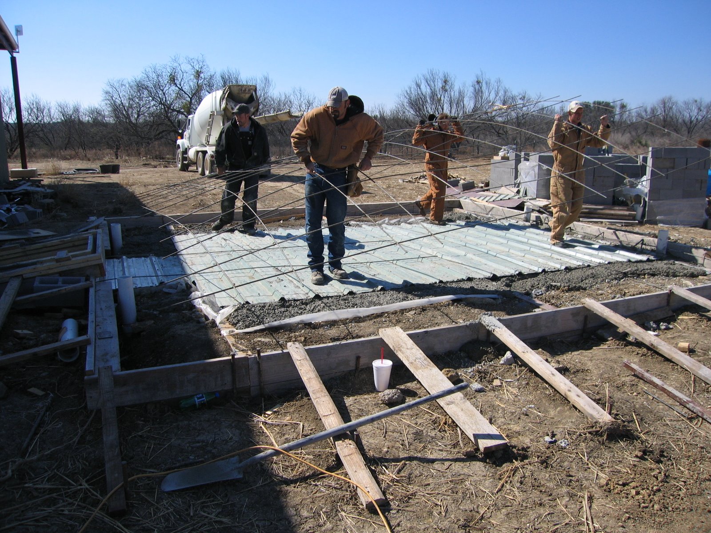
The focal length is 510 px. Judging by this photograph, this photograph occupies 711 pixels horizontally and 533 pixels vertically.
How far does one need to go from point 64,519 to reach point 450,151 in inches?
320

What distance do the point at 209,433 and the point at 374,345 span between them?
1.25 m

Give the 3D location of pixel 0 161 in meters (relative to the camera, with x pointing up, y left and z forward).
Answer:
(2.42, 8.15, 11.74)

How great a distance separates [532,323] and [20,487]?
3.38 metres

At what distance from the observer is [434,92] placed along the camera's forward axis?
24.2 meters

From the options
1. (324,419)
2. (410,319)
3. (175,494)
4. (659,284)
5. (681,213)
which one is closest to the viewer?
(175,494)

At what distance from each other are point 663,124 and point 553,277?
61.5ft

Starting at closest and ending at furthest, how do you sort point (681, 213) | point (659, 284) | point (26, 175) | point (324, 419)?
point (324, 419)
point (659, 284)
point (681, 213)
point (26, 175)

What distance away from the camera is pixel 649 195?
8984mm

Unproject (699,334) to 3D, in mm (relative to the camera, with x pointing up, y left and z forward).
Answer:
(-557, -2812, 4180)

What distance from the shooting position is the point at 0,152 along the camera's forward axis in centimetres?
1180

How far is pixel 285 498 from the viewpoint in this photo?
7.63 feet

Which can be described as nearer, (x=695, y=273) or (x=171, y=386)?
(x=171, y=386)

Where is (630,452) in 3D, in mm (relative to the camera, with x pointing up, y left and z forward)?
(-969, -1432, 2660)

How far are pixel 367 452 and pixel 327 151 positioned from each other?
285 centimetres

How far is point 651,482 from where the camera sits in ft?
8.00

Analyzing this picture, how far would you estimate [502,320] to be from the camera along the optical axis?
387 centimetres

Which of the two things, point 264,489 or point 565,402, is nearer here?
point 264,489

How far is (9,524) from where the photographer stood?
2.10 m

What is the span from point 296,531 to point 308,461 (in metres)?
0.44

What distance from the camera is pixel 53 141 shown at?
29500mm

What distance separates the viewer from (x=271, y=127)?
25.5 meters

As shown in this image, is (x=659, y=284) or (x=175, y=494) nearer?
(x=175, y=494)
